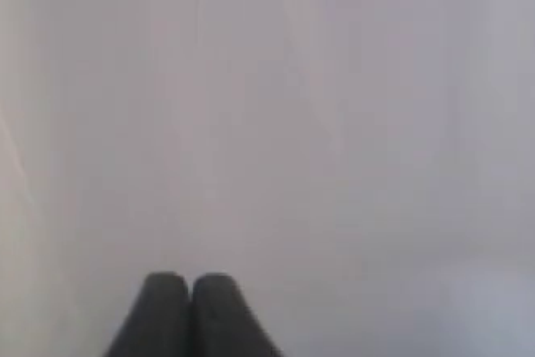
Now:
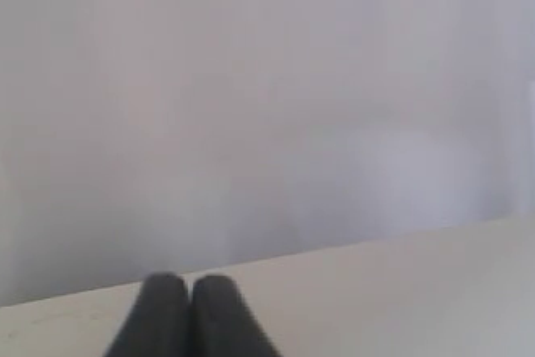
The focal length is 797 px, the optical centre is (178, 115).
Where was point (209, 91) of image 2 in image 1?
[287, 227]
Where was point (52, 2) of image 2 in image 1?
[129, 141]
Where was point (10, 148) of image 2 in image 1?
[84, 282]
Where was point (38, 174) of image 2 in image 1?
[111, 308]
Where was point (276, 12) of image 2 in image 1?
[357, 149]
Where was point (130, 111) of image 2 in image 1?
[206, 246]
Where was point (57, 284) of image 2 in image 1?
out of view
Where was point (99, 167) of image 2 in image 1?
hidden
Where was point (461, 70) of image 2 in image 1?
out of view
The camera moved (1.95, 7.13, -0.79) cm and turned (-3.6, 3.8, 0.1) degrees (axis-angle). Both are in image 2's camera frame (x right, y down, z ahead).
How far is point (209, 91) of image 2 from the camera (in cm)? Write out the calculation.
Same point in image 1: (287, 227)
Lens distortion: small
Corrected for the turn = (287, 227) rotated by (3.6, -3.8, -0.1) degrees = (233, 176)
Disparity in y = 176 - 91 = 85 px
Pixels from centre = 176 - 115 = 61 px
Depth = (focal length × move down - pixels from centre × move ahead) / disparity = (797 × 7.13 - 61 × (-0.79)) / 85 = (5682.61 - (-48.19)) / 85 = 5730.8 / 85 = 67.4 cm
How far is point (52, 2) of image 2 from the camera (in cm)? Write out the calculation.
Same point in image 1: (129, 141)
Lens distortion: small
Corrected for the turn = (129, 141) rotated by (3.6, -3.8, -0.1) degrees = (76, 91)
Disparity in y = 91 - 2 = 89 px
Pixels from centre = 91 - 115 = -24 px
Depth = (focal length × move down - pixels from centre × move ahead) / disparity = (797 × 7.13 - (-24) × (-0.79)) / 89 = (5682.61 - 18.96) / 89 = 5663.65 / 89 = 63.6 cm
